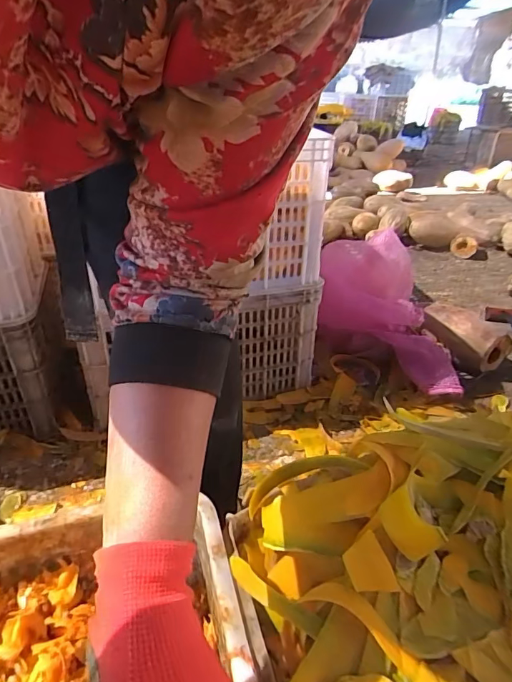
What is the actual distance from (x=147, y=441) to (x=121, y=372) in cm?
6.5

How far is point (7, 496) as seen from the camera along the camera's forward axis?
2.508 ft

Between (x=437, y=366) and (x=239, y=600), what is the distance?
82.2cm

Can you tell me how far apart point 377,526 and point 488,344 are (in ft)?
2.82

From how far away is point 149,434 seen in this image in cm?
25.4

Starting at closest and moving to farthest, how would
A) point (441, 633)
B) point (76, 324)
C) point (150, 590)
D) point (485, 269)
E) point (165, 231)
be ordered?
1. point (150, 590)
2. point (165, 231)
3. point (441, 633)
4. point (76, 324)
5. point (485, 269)

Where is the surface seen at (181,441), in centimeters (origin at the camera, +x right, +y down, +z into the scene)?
(-4.4, 5.9, 25.7)

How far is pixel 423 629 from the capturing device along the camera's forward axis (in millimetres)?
334

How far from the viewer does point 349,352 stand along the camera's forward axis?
1087 millimetres

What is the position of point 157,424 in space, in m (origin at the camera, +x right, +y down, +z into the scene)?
(-0.058, 0.049, 0.258)

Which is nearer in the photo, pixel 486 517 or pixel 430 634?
pixel 430 634

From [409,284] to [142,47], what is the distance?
107.1 cm

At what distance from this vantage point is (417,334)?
1.09 m

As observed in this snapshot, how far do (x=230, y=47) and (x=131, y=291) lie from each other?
175 mm

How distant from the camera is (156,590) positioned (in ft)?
0.70

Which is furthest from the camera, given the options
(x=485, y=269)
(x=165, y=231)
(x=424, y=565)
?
(x=485, y=269)

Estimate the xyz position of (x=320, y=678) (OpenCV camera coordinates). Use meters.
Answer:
(0.044, 0.227, 0.293)

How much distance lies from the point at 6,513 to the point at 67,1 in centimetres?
78.1

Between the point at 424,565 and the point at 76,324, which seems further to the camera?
the point at 76,324

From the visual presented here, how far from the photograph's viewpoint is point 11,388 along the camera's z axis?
0.83 m

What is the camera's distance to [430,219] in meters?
2.01

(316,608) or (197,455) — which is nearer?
(197,455)

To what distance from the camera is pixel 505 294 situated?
153.7 cm
